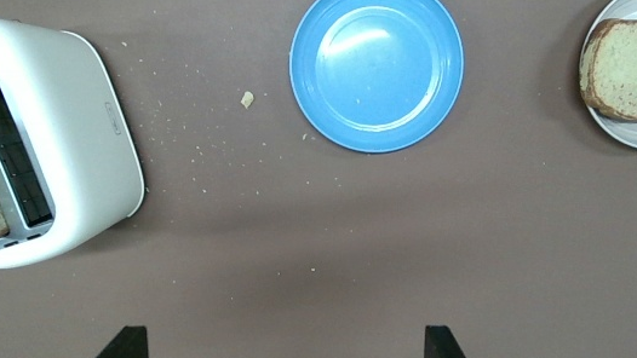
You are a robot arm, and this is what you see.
The sideways direction that takes the gripper away from the blue plate at x=377, y=56 is left.
With respect to the toaster, the fingertips show up on the right side of the frame.
